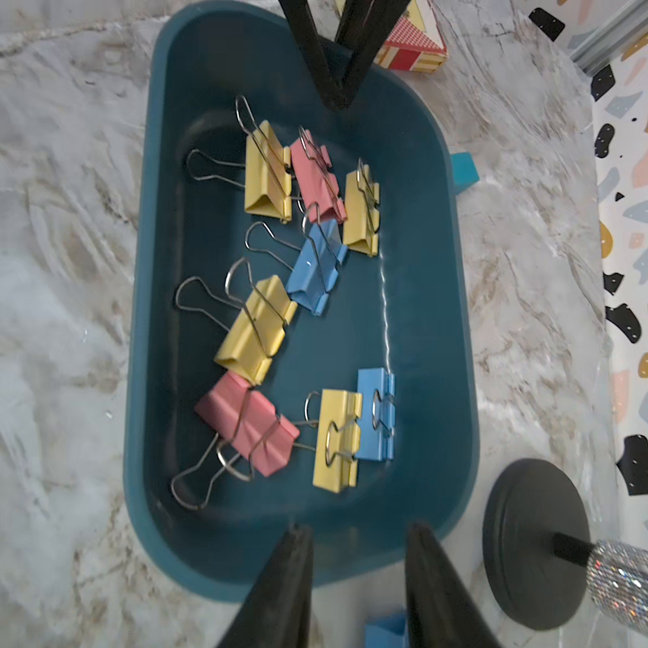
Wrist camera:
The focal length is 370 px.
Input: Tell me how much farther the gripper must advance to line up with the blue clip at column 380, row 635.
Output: Something like 53 mm.
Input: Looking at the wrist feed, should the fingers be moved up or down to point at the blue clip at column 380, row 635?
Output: In the picture, down.
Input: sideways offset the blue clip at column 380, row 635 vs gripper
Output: Roughly 10 mm to the right for the blue clip at column 380, row 635.
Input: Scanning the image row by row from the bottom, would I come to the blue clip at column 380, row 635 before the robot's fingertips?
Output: Yes.
